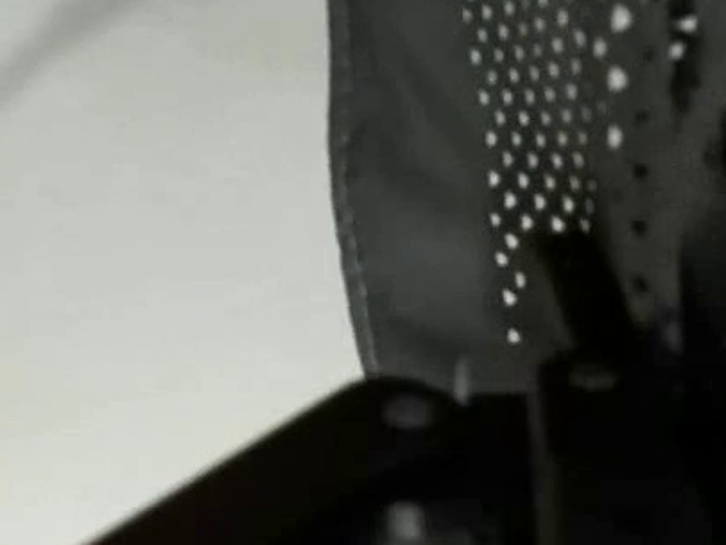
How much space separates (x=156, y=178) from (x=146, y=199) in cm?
1.8

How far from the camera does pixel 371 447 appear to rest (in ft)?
0.383

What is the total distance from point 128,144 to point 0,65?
0.100m

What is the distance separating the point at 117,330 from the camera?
80.1 cm

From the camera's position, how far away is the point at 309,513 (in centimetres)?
10.8

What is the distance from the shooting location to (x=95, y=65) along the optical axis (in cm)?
88.1

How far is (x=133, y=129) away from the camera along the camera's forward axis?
0.865m

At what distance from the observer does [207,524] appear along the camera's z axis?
10.6cm

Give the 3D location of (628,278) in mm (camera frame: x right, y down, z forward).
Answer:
(31, 1, 153)

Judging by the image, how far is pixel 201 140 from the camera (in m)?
0.873

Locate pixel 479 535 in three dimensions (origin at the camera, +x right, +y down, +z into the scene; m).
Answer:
(0.011, 0.025, 0.125)

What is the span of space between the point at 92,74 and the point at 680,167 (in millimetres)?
767

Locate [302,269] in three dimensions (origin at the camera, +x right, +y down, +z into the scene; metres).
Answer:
(-0.039, -0.002, 0.848)

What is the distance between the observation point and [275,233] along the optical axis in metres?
0.855

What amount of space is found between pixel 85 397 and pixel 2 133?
187 mm

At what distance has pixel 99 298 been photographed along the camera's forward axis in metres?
0.808
